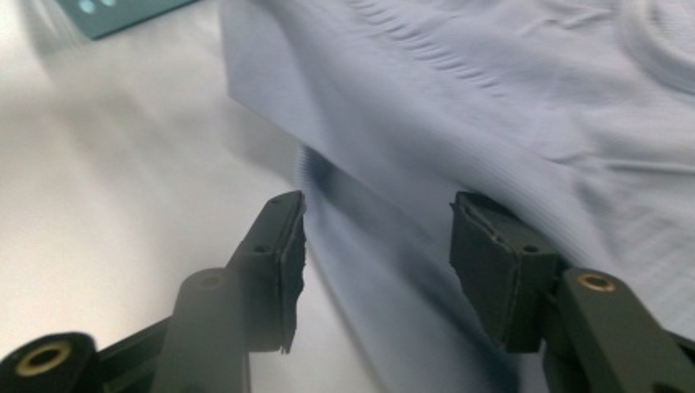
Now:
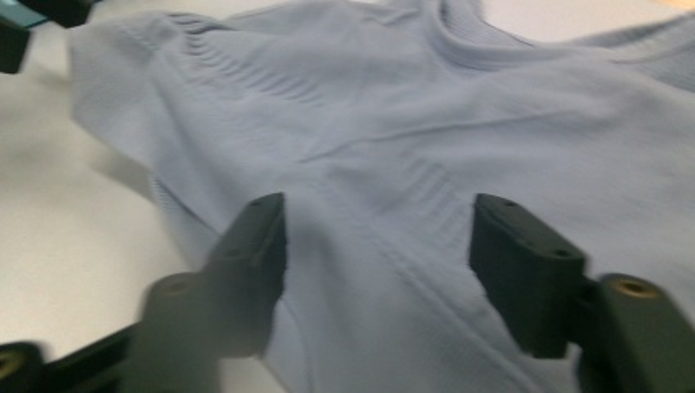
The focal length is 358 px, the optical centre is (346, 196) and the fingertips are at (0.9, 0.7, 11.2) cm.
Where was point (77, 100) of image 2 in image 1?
[233, 74]
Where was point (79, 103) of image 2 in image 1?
[235, 78]
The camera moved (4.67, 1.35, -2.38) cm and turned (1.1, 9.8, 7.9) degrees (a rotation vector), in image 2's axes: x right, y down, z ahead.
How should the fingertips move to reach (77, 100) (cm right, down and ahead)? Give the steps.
In image 1: (233, 74)
Lens distortion: small
Without the rotation = (233, 74) rotated by (-1.1, -9.8, -7.9) degrees = (145, 95)
Disparity in x = 145 - 77 = 68 px
Pixels from centre = 145 - 346 = -201 px
Depth = (focal length * move right - pixels from centre * move ahead) / disparity = (358 * 4.67 - (-201) * (-2.38)) / 68 = (1671.86 - 478.38) / 68 = 1193.48 / 68 = 17.6 cm
Right of the camera ≈ -13.4 cm
Down from the camera ≈ -4.7 cm
From the fingertips = (right, down, depth) - fingertips = (-13.4, -4.7, 17.6) - (0.9, 0.7, 11.2) = (-14.3, -5.4, 6.4) cm
Between the fingers? no
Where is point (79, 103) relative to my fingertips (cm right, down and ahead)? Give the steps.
In image 1: (235, 78)
Lens distortion: small
Without the rotation = (235, 78) rotated by (-1.1, -9.8, -7.9) degrees = (148, 99)
Disparity in x = 148 - 79 = 69 px
Pixels from centre = 148 - 346 = -198 px
Depth = (focal length * move right - pixels from centre * move ahead) / disparity = (358 * 4.67 - (-198) * (-2.38)) / 69 = (1671.86 - 471.24) / 69 = 1200.62 / 69 = 17.4 cm
Right of the camera ≈ -13.2 cm
Down from the camera ≈ -4.5 cm
From the fingertips = (right, down, depth) - fingertips = (-13.2, -4.5, 17.4) - (0.9, 0.7, 11.2) = (-14.1, -5.2, 6.2) cm
Between the fingers? no
